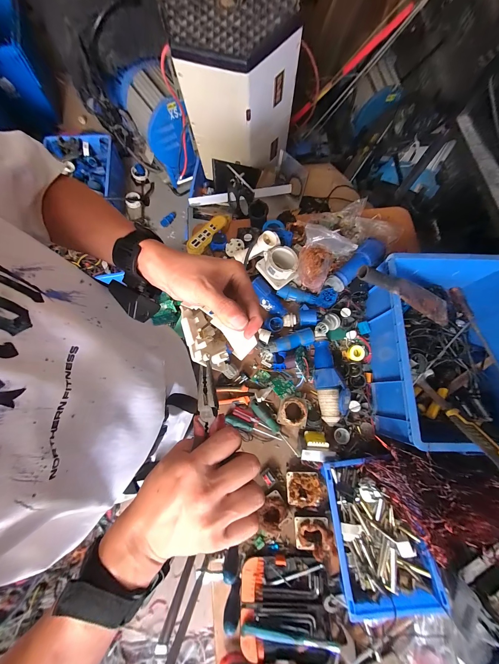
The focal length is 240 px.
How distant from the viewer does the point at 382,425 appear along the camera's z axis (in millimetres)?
673

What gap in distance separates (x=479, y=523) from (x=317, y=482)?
31.4 centimetres

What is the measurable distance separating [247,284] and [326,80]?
159.8cm

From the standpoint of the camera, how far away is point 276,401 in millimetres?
731

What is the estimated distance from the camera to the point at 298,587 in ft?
1.969

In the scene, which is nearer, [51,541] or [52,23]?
[51,541]

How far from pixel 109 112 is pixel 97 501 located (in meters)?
1.878

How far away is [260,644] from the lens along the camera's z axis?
0.563m

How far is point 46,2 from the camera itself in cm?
96.8

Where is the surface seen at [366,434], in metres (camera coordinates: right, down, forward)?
(0.341, 0.298, 0.694)

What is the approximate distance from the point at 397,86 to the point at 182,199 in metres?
1.471

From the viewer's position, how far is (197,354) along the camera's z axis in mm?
232

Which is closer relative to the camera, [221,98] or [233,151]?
[221,98]

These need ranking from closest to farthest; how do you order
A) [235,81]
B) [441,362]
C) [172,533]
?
[172,533] < [441,362] < [235,81]

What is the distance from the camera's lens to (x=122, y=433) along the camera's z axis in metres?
0.336

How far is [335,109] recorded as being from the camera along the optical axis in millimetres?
1274

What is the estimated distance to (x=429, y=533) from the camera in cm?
53.2

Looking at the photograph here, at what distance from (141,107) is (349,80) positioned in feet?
3.578

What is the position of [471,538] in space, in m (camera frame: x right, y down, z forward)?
(0.426, 0.397, 0.458)

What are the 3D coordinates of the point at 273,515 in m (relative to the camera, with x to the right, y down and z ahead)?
(0.064, 0.481, 0.624)

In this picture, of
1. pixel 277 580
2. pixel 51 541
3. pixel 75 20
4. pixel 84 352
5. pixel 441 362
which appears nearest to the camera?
pixel 84 352

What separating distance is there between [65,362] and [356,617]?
0.783 meters

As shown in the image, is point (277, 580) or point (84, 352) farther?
point (277, 580)
